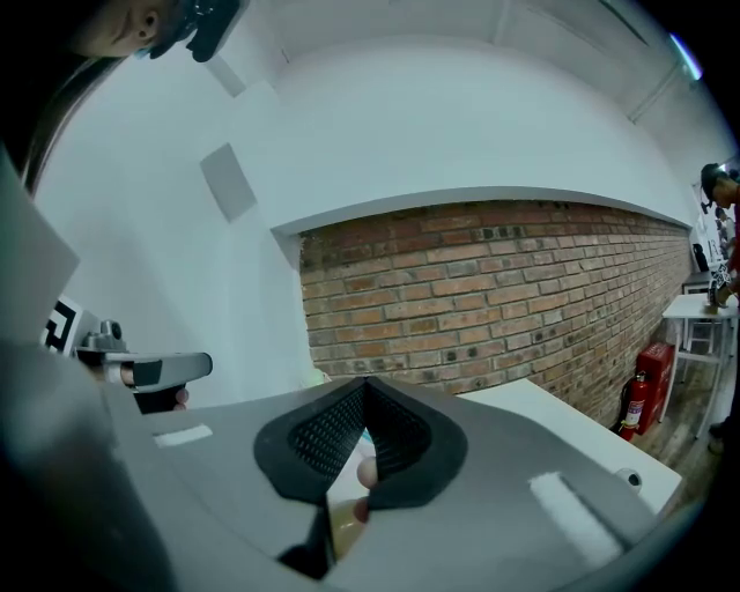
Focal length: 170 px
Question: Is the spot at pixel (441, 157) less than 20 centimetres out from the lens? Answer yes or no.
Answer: no

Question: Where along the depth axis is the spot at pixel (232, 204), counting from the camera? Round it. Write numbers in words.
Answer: forty-six centimetres

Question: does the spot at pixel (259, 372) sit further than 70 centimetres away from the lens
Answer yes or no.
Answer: no

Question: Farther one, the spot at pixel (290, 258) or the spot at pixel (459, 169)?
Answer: the spot at pixel (290, 258)

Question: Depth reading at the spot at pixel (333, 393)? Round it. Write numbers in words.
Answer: eight centimetres

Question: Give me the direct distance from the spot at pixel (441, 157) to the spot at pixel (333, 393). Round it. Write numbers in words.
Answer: sixty-three centimetres

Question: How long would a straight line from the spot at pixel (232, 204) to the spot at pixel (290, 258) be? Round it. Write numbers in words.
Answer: twenty-eight centimetres

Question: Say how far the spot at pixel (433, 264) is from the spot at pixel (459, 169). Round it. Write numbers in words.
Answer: thirty-two centimetres

